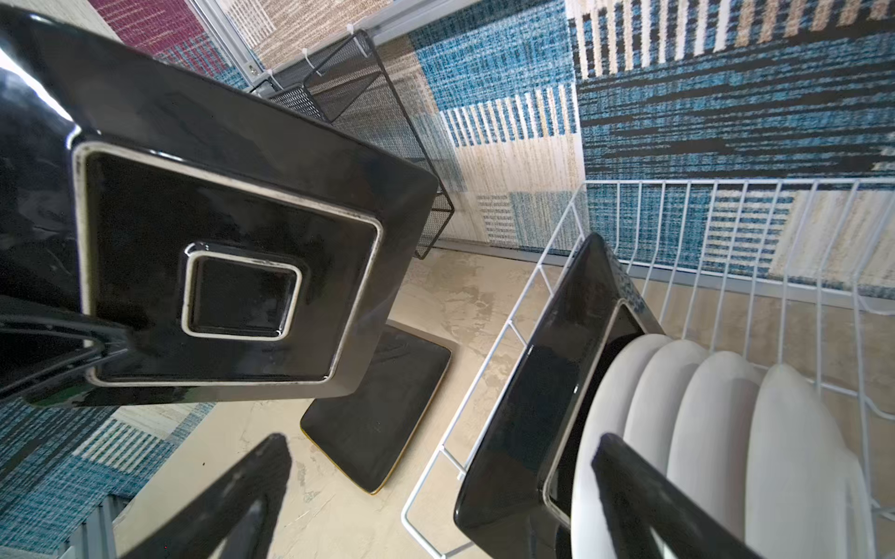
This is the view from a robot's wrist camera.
Give the lateral move that would center the gripper on the plate @ (710,439). Measure in inches. Answer: Right by 5.7 inches
How far past the fingertips, in the pointing direction, is the plate @ (710,439) (inches)? Answer: ~2.1 inches
